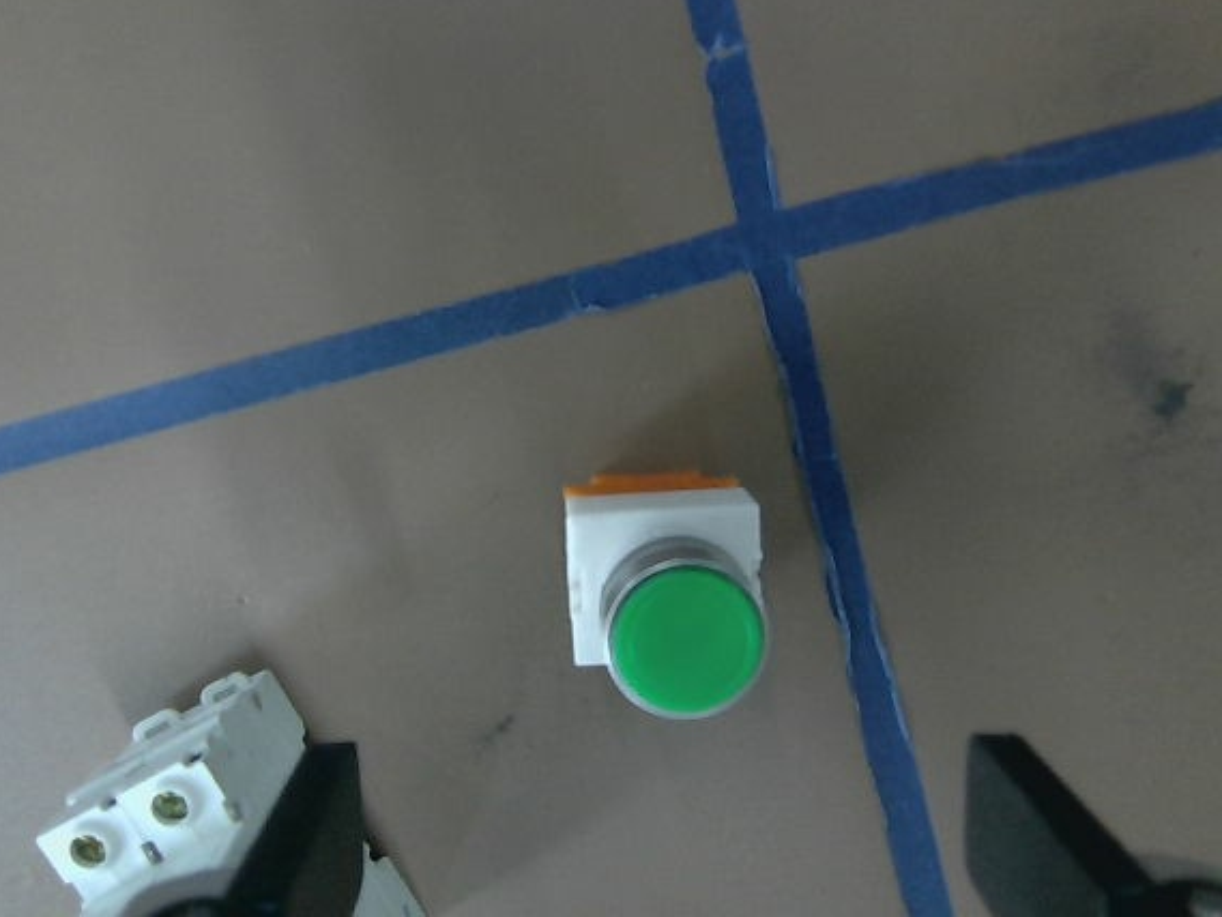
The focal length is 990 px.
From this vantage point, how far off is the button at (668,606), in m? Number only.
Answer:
0.159
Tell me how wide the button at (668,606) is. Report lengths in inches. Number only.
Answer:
1.0
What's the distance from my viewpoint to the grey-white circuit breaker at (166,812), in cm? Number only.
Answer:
18.5
